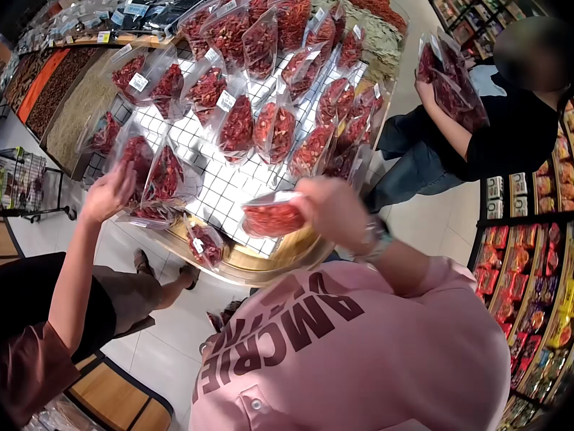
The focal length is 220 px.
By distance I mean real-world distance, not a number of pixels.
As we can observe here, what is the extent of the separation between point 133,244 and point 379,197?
5.191 ft

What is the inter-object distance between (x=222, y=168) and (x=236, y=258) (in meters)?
0.268

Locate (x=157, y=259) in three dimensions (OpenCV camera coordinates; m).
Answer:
(-0.841, 0.292, 1.243)

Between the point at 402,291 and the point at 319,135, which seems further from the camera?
the point at 319,135

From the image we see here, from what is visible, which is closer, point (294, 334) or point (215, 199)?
point (294, 334)

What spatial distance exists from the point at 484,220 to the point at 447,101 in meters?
1.841

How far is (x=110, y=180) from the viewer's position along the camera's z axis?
0.309m

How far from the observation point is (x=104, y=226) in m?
1.148

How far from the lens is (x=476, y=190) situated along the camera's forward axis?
1.548 meters

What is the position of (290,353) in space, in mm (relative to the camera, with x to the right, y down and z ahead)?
(5, 142, 196)

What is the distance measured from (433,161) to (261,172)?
2.180 feet

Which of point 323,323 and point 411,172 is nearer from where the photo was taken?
point 323,323

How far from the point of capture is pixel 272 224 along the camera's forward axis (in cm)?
33.1

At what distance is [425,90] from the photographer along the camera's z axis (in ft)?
1.474

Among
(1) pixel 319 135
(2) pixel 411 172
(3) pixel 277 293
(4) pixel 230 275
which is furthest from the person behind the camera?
(2) pixel 411 172

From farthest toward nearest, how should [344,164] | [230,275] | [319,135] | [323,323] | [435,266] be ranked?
[230,275], [344,164], [319,135], [435,266], [323,323]

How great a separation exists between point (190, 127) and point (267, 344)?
0.546 meters

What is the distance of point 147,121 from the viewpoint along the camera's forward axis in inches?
20.07

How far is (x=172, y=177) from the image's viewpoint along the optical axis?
1.376ft

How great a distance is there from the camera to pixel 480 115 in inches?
13.74

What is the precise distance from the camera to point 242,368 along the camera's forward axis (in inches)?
7.87

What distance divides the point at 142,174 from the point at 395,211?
1593 millimetres

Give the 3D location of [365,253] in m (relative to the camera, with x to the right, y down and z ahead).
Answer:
(0.097, 0.047, 0.260)
